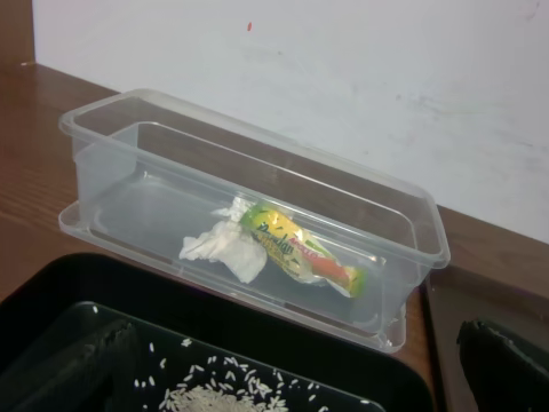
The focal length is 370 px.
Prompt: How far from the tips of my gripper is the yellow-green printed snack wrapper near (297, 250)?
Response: About 0.199 meters.

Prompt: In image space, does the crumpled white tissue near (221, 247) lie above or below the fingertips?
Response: Above.

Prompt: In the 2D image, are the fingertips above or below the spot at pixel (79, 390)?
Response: Above.

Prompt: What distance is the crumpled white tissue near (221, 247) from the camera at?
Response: About 0.322 meters.

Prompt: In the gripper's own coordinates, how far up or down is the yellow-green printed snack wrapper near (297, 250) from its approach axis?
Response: Down by 0.088 meters.

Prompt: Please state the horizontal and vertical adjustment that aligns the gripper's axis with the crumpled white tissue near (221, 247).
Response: Left by 0.066 meters and down by 0.101 meters.

